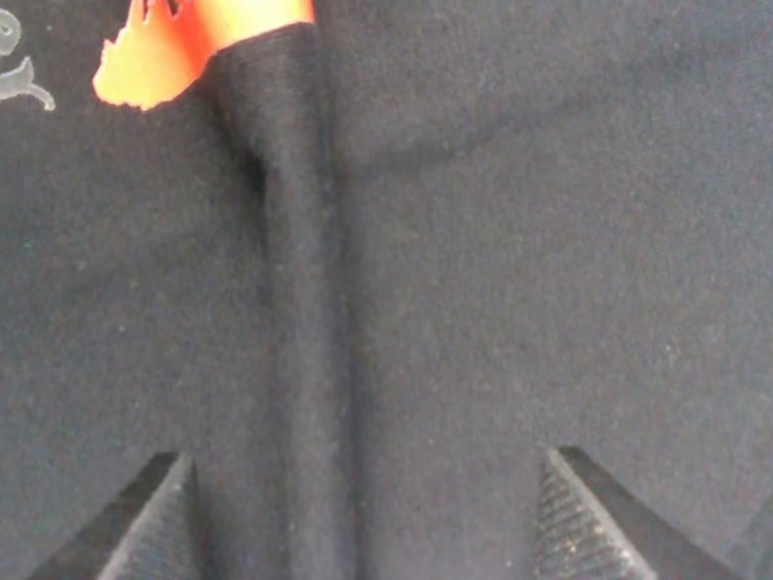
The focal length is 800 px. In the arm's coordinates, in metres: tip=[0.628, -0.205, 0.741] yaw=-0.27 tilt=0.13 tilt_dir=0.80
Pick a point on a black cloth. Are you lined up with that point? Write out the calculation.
Black cloth: pixel (552, 107)
Where the gripper would land: (361, 408)
Error right in the picture ≈ 0.032 m
Error up in the picture ≈ 0.050 m
Picture right, in the arm's axes = (cos(yaw), sin(yaw)) = (cos(-0.27), sin(-0.27)) = (0.964, -0.267)
Picture up, in the arm's axes = (-sin(yaw), cos(yaw)) = (0.267, 0.964)
Move = error right * picture right + error up * picture up = 0.032 * (0.964, -0.267) + 0.050 * (0.267, 0.964) = (0.044, 0.040) m
Goal = tip + move = (0.628, -0.205) + (0.044, 0.040) = (0.672, -0.165) m
Length of the move = sqrt(0.044^2 + 0.040^2) = 0.059 m
Lined up (within 0.02 m)? 0.059 >= 0.02, so no
